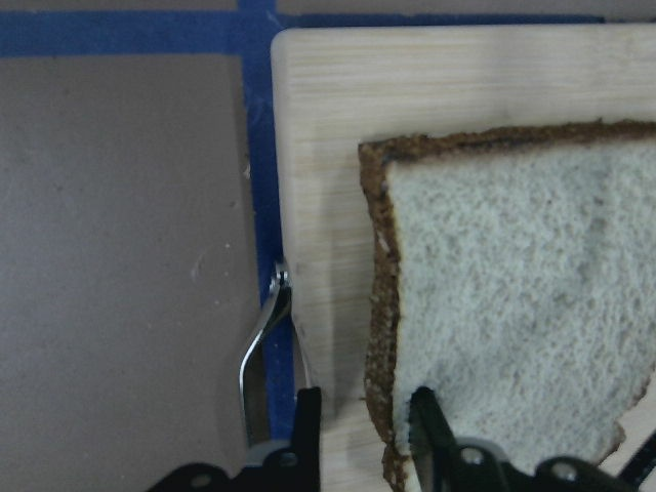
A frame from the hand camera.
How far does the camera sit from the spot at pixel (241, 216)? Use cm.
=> 13.9 centimeters.
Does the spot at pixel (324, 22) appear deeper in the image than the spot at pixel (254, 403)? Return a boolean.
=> False
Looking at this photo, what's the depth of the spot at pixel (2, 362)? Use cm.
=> 13.8 centimeters.
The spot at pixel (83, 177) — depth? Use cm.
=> 12.5 centimeters.
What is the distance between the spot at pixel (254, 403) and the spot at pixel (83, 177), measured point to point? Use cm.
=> 9.1 centimeters.
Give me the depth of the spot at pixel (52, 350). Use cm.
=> 14.0 centimeters.
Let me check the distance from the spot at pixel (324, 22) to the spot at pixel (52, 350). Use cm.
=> 12.1 centimeters.
